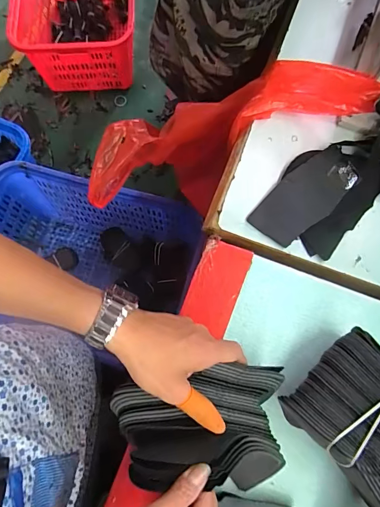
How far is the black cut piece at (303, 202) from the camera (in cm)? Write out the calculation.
Edges: (340, 147), (266, 236)
Real span ≈ 15.5 cm
Apparent span = sqrt((340 - 266)^2 + (236 - 147)^2) = 116 px
Focal length ≈ 360 px
Depth = focal length * real span / apparent span = 360 * 15.5 / 116 = 48.1 cm
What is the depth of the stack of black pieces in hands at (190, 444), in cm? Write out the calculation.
Edges: (119, 427), (270, 427)
Real span ≈ 15.2 cm
Apparent span = 270 - 119 = 151 px
Depth = focal length * real span / apparent span = 360 * 15.2 / 151 = 36.2 cm
